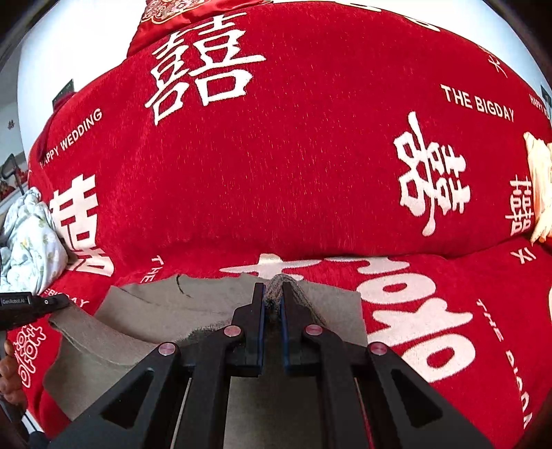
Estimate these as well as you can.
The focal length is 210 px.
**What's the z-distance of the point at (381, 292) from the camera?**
Roughly 27.5 centimetres.

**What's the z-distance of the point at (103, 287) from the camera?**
Roughly 40.3 centimetres.

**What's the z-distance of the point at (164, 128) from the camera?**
Roughly 31.3 centimetres.

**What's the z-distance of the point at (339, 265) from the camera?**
Roughly 35.0 centimetres.

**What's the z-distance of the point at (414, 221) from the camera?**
Roughly 29.0 centimetres.

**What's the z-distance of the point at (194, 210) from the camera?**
Roughly 33.0 centimetres.

